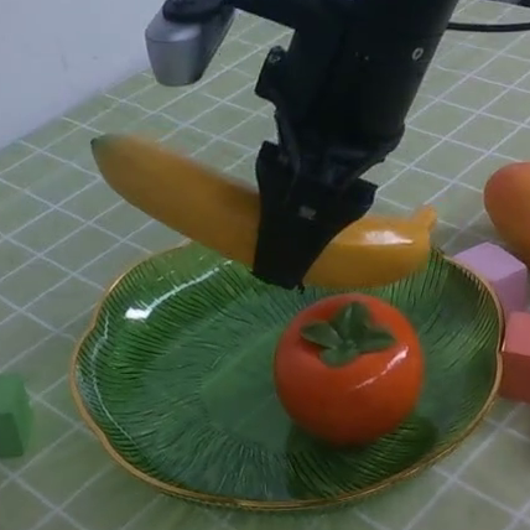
After a horizontal flip of this frame, like a selfie preview, where would the persimmon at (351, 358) appear: right or left?
left
If the camera pans left, does the persimmon leave the frame earlier or later than whatever is at the centre right now?
earlier
